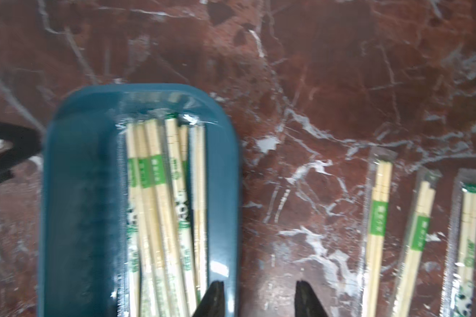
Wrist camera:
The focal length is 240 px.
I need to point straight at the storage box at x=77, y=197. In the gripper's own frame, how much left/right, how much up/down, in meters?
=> 0.171 to the left, then 0.049 down
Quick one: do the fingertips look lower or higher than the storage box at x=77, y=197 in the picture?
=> lower
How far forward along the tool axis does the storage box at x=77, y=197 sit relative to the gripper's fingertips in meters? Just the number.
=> 0.121
